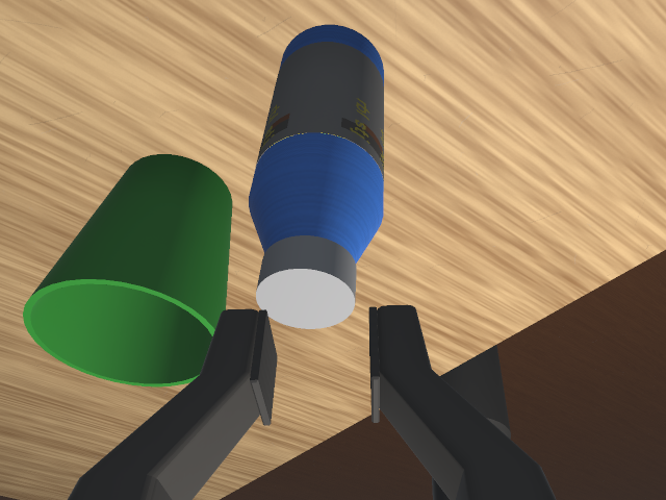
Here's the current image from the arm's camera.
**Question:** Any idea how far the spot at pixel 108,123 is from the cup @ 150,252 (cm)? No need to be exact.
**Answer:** 9 cm.

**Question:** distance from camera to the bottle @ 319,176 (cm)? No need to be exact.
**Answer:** 18 cm.

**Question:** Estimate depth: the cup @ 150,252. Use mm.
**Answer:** 243 mm.

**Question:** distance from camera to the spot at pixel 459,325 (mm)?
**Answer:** 397 mm.

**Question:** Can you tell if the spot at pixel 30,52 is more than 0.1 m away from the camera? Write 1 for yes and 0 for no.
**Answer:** 1

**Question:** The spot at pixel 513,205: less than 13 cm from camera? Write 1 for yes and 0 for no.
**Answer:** 0

